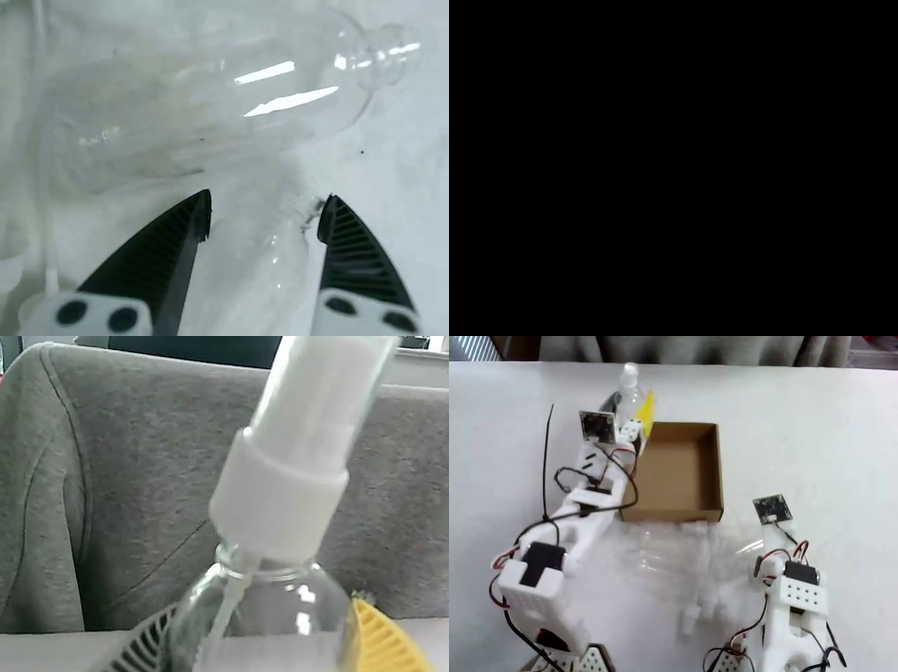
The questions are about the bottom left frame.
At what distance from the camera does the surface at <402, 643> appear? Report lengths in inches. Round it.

Estimated at 4 in.

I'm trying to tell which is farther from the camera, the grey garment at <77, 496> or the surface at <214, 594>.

I'd go with the grey garment at <77, 496>.

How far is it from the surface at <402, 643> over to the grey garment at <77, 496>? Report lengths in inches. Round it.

I'd say 12 in.

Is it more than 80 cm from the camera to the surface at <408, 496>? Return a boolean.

false

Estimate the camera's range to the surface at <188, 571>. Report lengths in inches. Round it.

Depth: 16 in.

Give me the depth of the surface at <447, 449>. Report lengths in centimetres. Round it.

Somewhere near 36 cm.

